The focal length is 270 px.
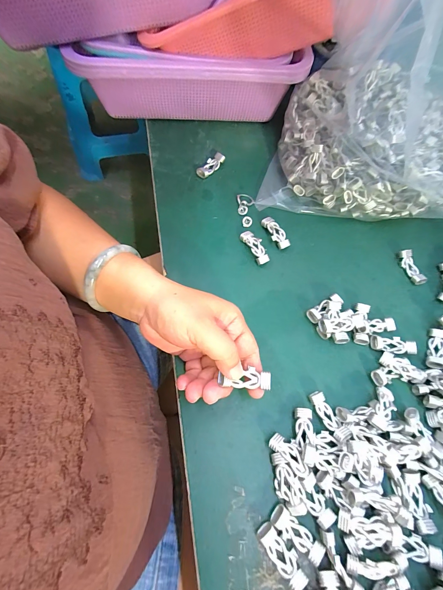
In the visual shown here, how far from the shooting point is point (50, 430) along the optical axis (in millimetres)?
151

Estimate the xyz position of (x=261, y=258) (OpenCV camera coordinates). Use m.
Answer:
(0.046, -0.043, 0.315)

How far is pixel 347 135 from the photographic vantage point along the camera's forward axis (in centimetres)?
31.5

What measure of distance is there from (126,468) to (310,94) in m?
0.461

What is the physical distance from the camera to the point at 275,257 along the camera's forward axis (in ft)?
1.080

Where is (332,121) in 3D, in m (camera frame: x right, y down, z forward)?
(0.134, -0.210, 0.329)

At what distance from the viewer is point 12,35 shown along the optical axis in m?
0.274

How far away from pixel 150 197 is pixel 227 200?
1002 mm

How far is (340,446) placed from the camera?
243mm

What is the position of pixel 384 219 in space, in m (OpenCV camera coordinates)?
(0.213, -0.100, 0.361)

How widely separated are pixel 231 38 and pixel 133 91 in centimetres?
13.1

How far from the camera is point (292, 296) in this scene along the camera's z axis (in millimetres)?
311

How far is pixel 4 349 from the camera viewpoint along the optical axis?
139 mm

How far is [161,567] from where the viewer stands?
0.997 feet

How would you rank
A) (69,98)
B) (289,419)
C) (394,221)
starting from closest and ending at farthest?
1. (289,419)
2. (394,221)
3. (69,98)

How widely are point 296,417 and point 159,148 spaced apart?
0.374 metres

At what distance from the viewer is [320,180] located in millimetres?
332

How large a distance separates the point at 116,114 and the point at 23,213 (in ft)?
0.813

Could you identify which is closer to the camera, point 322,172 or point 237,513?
point 237,513

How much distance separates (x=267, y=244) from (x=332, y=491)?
0.827ft

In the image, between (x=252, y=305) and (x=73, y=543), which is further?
(x=252, y=305)

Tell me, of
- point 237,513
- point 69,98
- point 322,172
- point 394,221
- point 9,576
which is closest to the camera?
point 9,576

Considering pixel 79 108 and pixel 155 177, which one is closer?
pixel 155 177
